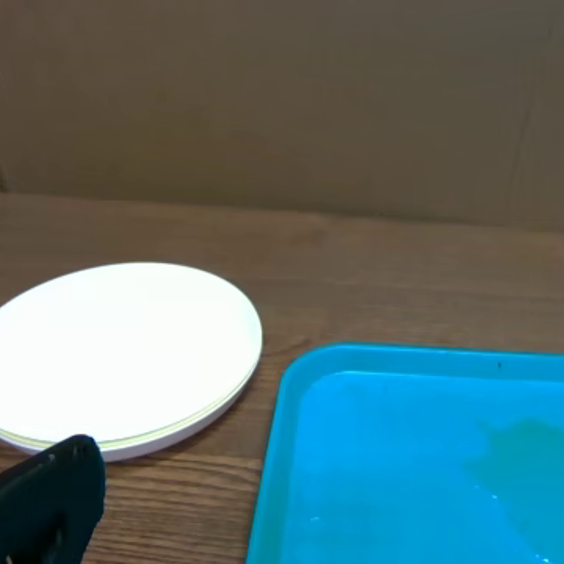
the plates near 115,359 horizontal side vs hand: left
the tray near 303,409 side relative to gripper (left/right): left
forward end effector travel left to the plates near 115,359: 23 cm
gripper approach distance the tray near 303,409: 19 cm
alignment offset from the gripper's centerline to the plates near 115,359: 17 cm left, then 14 cm down
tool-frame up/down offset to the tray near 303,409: 15 cm down
